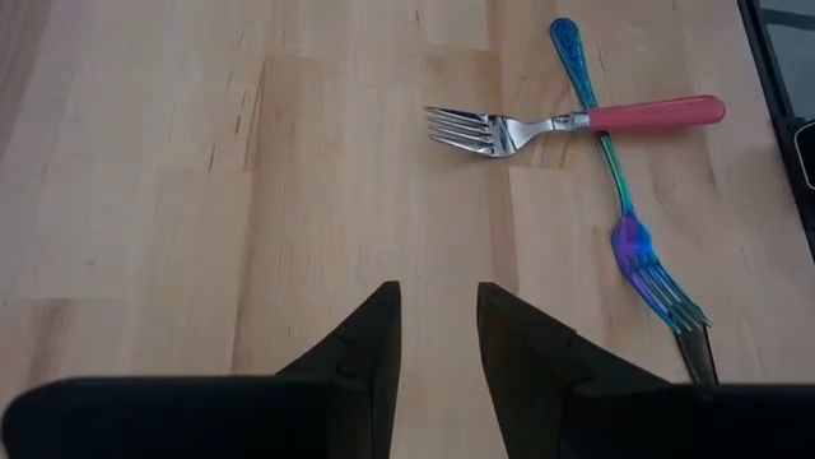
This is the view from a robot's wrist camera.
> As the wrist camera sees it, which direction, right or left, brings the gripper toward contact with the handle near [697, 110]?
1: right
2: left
1
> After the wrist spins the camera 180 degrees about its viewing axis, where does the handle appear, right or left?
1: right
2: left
2
